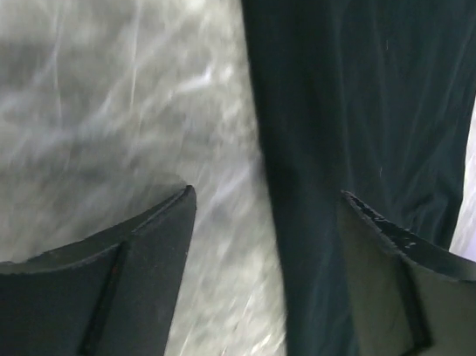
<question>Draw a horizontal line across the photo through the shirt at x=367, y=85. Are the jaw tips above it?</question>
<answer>No.</answer>
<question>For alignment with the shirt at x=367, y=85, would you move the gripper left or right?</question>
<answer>Right.</answer>
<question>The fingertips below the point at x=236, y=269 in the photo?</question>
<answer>No.</answer>
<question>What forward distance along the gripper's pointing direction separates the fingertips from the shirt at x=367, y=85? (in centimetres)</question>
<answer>8.4cm.</answer>
